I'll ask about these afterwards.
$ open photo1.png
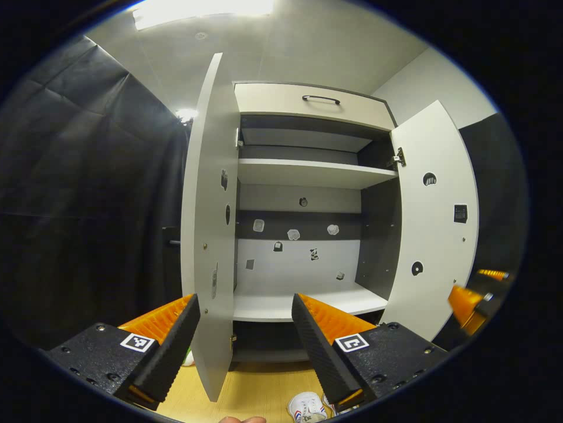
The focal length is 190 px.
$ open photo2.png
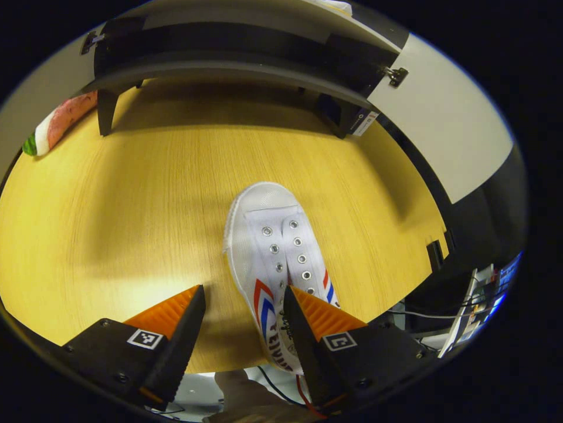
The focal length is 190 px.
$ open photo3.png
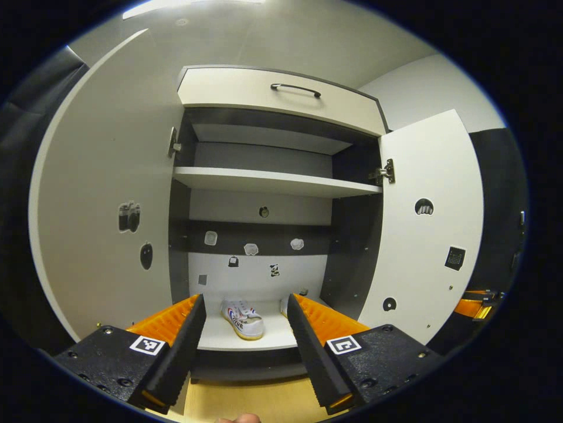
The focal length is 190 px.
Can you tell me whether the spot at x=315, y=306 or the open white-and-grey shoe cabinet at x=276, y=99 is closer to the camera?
spot at x=315, y=306
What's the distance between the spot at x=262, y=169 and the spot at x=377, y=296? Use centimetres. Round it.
54
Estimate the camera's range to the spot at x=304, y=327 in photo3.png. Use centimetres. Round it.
9
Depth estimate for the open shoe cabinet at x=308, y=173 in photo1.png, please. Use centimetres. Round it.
50
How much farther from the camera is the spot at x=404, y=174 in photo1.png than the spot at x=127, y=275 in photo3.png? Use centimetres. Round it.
30
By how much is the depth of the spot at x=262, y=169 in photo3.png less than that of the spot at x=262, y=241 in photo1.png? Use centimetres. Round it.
9
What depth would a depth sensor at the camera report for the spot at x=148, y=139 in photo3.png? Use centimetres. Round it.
17
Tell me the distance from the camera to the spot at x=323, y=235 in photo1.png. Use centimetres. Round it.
71
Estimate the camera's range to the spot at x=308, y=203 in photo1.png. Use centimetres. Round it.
71
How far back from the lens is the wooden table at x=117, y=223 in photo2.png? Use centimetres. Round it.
14
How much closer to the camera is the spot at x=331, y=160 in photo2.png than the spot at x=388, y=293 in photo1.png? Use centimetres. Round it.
15
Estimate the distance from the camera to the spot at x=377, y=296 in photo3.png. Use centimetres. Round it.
39
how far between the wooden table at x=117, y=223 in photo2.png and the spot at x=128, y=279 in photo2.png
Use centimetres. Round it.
7
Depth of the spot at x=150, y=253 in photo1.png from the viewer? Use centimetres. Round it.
75
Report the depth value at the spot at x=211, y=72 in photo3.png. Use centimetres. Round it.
29
